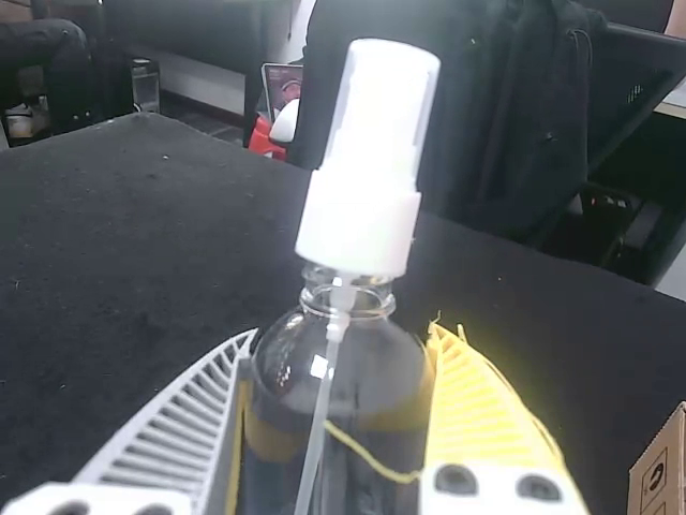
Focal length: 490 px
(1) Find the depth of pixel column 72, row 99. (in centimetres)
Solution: 191.2 cm.
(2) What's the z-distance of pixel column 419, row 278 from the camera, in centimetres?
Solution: 41.6 cm.
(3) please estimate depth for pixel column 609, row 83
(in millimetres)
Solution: 568 mm.
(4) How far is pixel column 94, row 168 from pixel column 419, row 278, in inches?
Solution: 13.1 in.
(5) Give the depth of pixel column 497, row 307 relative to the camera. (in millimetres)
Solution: 398 mm.
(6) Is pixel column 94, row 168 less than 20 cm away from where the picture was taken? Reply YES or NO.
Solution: NO.
